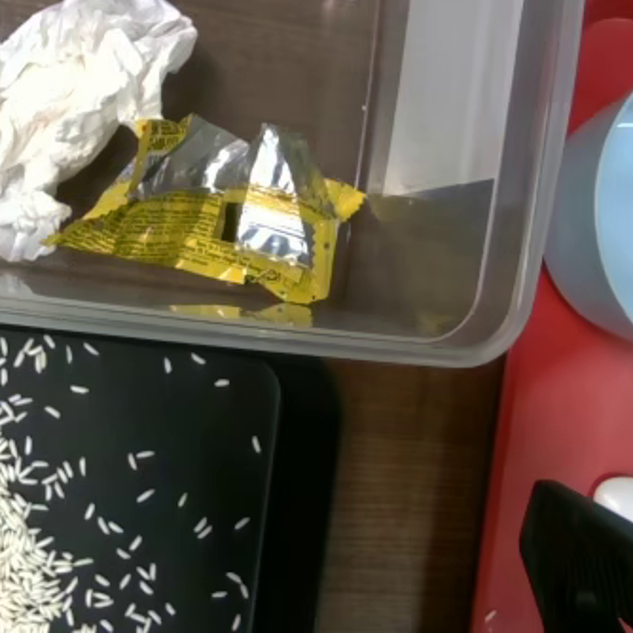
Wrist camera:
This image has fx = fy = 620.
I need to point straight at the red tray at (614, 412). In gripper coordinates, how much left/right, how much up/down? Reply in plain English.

In the gripper's own frame, pointing the fingers straight at the red tray at (614, 412) calls for a shift of 17.3 cm right and 9.6 cm down.

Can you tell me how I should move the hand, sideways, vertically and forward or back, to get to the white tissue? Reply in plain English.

From the current fingertip position, the white tissue is reached by moving 6.7 cm left, 3.6 cm up and 12.6 cm forward.

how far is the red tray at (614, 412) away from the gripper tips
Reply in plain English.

The straight-line distance between the gripper tips and the red tray is 24.9 cm.

